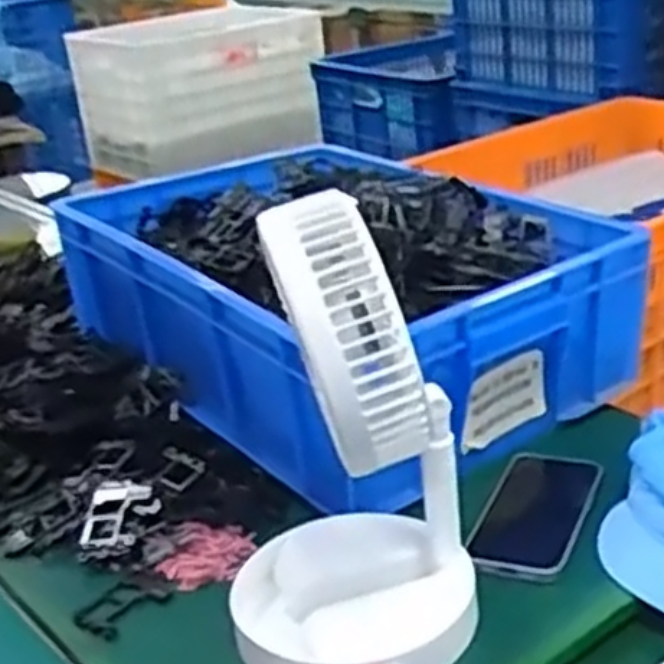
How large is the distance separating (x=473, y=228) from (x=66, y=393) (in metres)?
0.40

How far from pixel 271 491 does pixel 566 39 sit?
1232 millimetres

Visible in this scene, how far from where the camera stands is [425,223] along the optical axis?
3.119 ft

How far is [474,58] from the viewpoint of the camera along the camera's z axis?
1.94 metres

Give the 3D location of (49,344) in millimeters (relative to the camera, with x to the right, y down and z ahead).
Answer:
(-270, 14, 1033)

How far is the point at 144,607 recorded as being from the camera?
2.400 feet

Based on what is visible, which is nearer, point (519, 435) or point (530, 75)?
point (519, 435)

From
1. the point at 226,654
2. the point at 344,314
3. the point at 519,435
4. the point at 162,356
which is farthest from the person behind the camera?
the point at 162,356

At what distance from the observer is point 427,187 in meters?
0.98

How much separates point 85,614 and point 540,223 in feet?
1.68

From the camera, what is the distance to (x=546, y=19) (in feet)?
5.83

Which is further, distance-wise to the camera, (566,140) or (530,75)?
(530,75)

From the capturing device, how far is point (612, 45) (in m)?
1.71

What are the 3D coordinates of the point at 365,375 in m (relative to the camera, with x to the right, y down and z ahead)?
(0.017, 0.022, 0.538)

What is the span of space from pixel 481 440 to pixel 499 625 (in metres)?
0.20

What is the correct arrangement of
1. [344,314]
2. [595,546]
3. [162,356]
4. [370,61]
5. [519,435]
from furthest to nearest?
[370,61] → [162,356] → [519,435] → [595,546] → [344,314]

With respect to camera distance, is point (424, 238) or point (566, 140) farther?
point (566, 140)

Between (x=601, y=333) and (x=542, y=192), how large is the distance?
79.8 centimetres

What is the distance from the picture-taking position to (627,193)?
162.5cm

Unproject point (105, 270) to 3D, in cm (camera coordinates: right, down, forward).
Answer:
(-22.4, -6.0, 107.2)

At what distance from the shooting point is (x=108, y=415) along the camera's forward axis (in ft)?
3.09

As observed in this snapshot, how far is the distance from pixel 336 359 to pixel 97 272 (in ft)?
1.98

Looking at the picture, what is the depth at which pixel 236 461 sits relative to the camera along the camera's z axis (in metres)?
0.86
